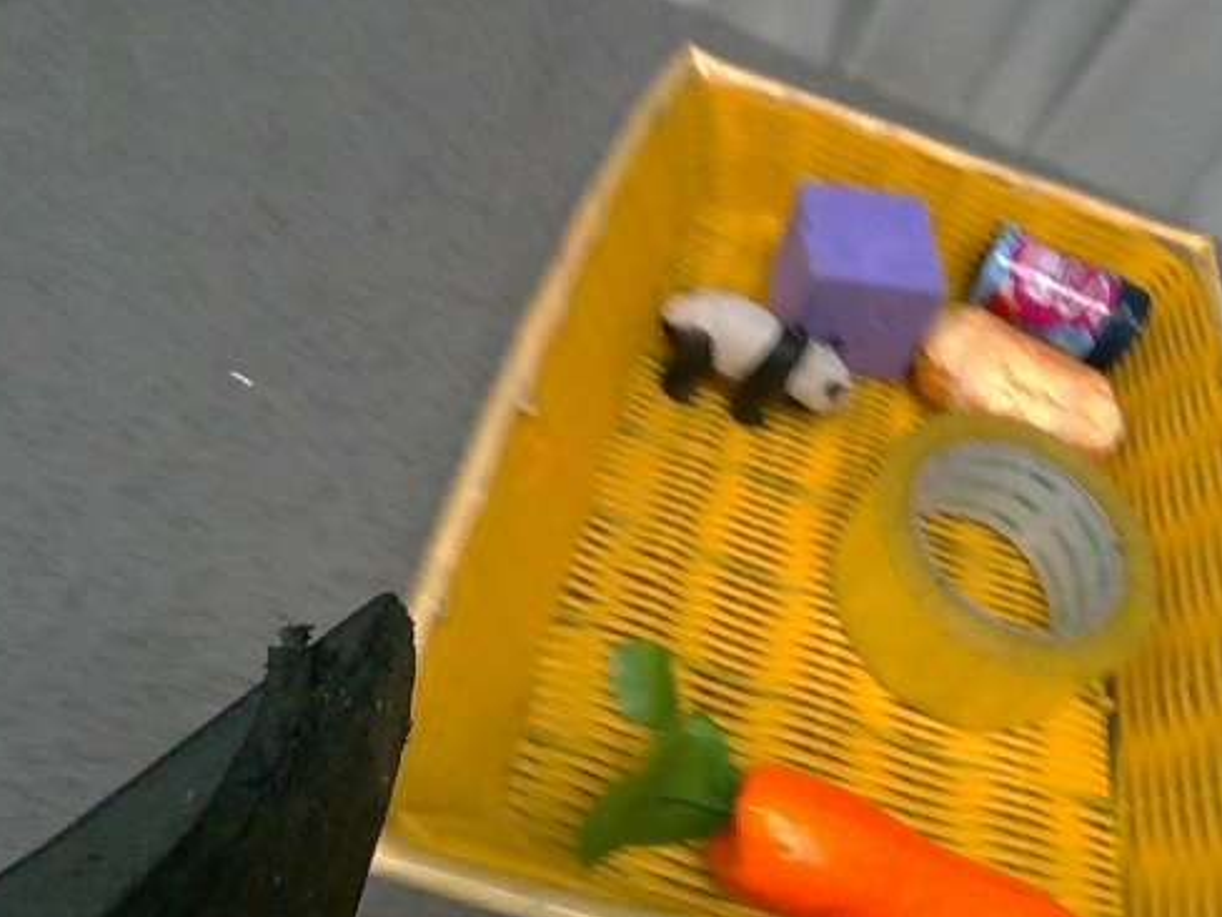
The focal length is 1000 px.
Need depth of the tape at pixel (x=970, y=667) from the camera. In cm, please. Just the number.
33.2
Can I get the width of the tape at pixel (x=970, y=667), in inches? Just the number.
4.7
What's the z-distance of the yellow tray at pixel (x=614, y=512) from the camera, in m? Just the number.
0.375
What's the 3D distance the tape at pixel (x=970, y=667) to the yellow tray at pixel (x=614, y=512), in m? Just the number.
0.139
